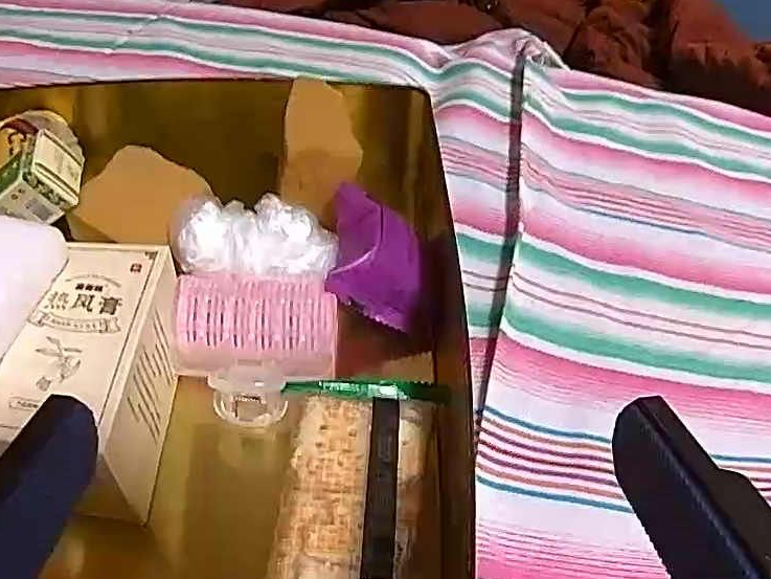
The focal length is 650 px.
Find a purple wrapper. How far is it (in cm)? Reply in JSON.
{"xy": [381, 254], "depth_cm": 25.9}
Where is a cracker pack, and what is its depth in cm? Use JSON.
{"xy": [344, 510], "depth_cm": 19.0}
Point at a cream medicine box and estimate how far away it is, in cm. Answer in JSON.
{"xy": [89, 359], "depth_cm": 19.6}
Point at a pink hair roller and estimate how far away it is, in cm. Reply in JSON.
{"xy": [253, 323], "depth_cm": 24.1}
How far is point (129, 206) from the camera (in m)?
0.290
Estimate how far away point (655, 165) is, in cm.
38.8
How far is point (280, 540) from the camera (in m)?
0.185
